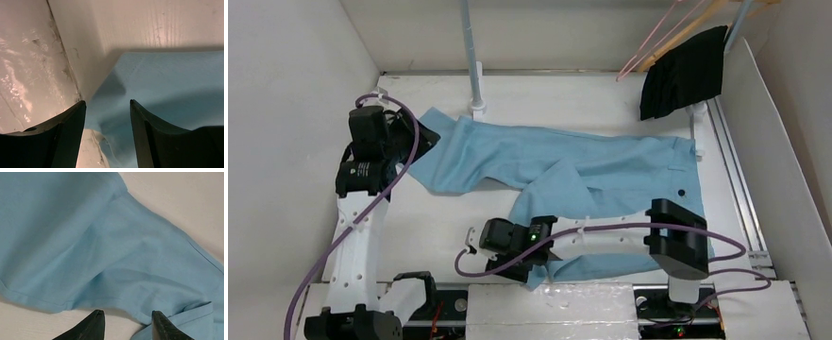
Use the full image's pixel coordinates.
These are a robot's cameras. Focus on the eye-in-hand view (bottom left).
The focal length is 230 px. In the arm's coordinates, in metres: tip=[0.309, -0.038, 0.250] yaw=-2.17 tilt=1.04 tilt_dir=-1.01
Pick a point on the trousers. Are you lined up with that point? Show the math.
Trousers: pixel (140, 258)
Spot straight below the gripper: (45, 303)
Error right in the image ≈ 0.167 m
Error up in the image ≈ 0.080 m
Image right, in the arm's axes = (cos(yaw), sin(yaw)) = (cos(-2.17), sin(-2.17)) = (-0.564, -0.826)
Image up, in the arm's axes = (-sin(yaw), cos(yaw)) = (0.826, -0.564)
Move = error right × image right + error up × image up = 0.167 × (-0.564, -0.826) + 0.080 × (0.826, -0.564) = (-0.028, -0.183) m
Target = tip + move = (0.309, -0.038) + (-0.028, -0.183) = (0.281, -0.221) m
Length of the move = √((-0.028)² + (-0.183)²) = 0.185 m
Lined up (within 0.02 m)? 0.185 ≥ 0.02, so no
